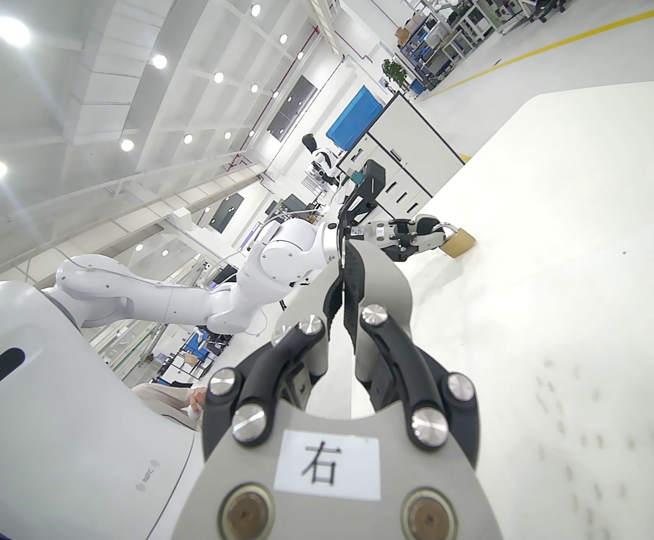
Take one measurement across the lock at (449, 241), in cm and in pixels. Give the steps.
Real size ~ 4.1 cm
Opposite edges: (444, 251), (459, 228)
Apparent size = sqrt((459 - 444)**2 + (251 - 228)**2) = 27 px
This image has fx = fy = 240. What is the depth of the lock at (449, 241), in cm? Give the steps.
Distance from the camera = focal length * real size / apparent size = 240 * 4.1 / 27 = 36.4 cm
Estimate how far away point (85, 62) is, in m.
2.263
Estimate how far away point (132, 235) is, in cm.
407.0
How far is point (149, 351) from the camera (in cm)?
455.2
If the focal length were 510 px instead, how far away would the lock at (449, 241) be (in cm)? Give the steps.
Distance from the camera = focal length * real size / apparent size = 510 * 4.1 / 27 = 77.4 cm
